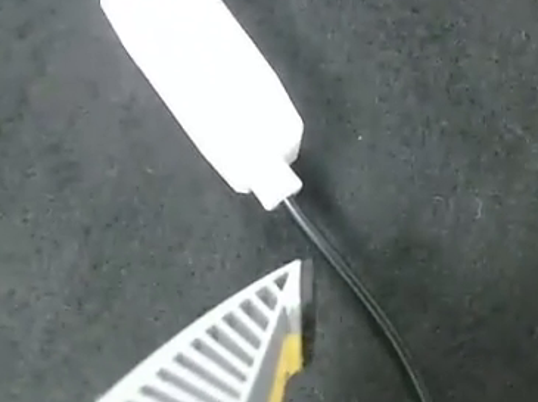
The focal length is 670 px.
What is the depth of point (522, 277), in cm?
16.4
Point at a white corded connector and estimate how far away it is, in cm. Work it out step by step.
Position in the image: (187, 43)
Opposite edges: (171, 111), (256, 50)
Size in the image = sqrt((256 - 171)^2 + (111 - 50)^2) = 105 px
True size: about 2.2 cm
Depth = focal length * true size / size in the image = 670 * 2.2 / 105 = 14.0 cm
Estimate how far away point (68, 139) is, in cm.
16.1
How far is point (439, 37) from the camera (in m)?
0.171
